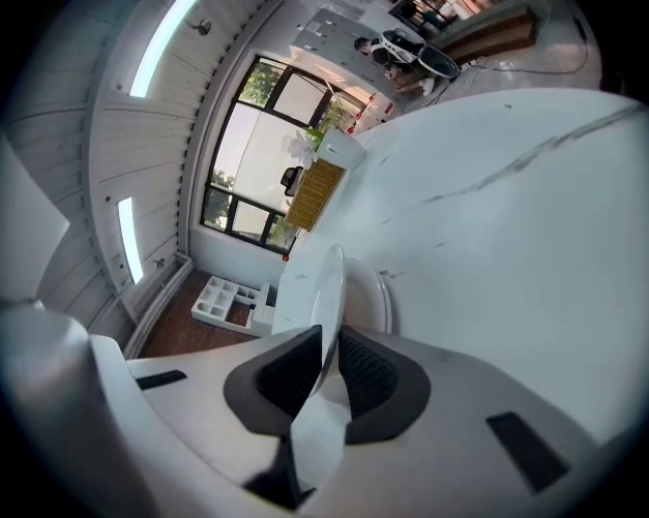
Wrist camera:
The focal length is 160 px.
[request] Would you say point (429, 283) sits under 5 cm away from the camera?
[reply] No
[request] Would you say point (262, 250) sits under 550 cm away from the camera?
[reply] Yes
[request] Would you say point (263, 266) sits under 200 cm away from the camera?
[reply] No
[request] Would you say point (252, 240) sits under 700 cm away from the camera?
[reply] Yes
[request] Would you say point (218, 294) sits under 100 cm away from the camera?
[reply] No
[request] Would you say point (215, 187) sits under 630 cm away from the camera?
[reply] Yes
